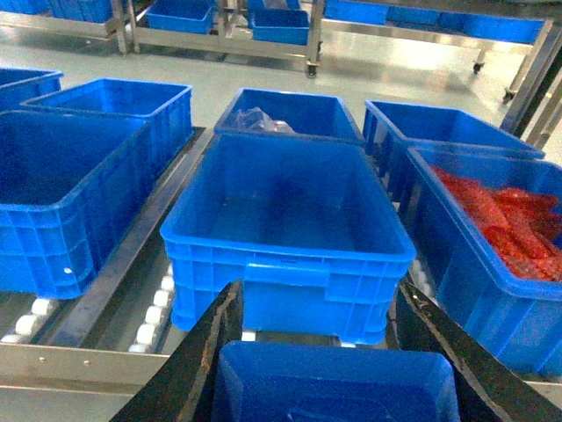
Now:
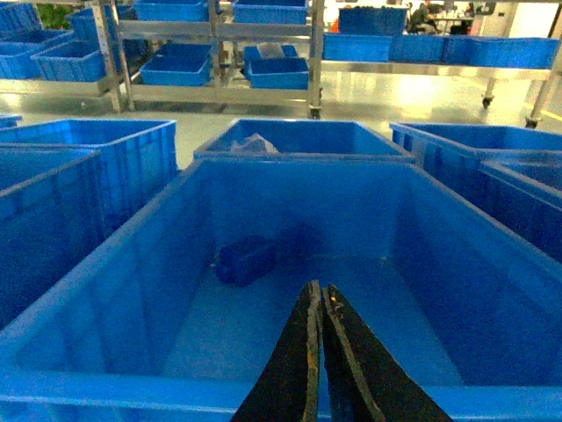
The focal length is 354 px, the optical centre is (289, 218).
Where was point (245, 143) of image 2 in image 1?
[248, 113]
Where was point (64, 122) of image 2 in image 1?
[99, 81]
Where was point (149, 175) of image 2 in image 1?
[173, 133]
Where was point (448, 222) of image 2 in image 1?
[367, 189]
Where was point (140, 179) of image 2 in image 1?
[168, 137]
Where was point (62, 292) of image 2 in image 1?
[176, 211]
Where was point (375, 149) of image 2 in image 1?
[344, 129]
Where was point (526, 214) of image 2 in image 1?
[421, 186]
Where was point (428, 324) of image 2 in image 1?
[354, 248]
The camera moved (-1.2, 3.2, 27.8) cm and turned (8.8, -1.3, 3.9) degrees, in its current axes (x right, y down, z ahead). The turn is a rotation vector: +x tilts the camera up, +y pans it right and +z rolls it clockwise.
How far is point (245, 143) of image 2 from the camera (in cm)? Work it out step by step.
In image 1: (248, 113)
Lens distortion: small
Without the rotation = (248, 113) rotated by (-8.8, 1.3, -3.9) degrees = (252, 173)
Shift in y = 173 - 143 = 30 px
Pixels from centre = 173 - 218 = -45 px
Depth = (focal length × move down - pixels from centre × move ahead) / shift = (354 × 3.2 - (-45) × 27.8) / 30 = (1132.8 - (-1251)) / 30 = 2383.8 / 30 = 79.5 cm
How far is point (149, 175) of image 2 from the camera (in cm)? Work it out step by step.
In image 1: (173, 133)
Lens distortion: small
Without the rotation = (173, 133) rotated by (-8.8, 1.3, -3.9) degrees = (181, 197)
Shift in x = 181 - 149 = 32 px
Pixels from centre = 181 - 289 = -108 px
Depth = (focal length × move right - pixels from centre × move ahead) / shift = (354 × (-1.2) - (-108) × 27.8) / 32 = (-424.8 - (-3002.4)) / 32 = 2577.6 / 32 = 80.5 cm
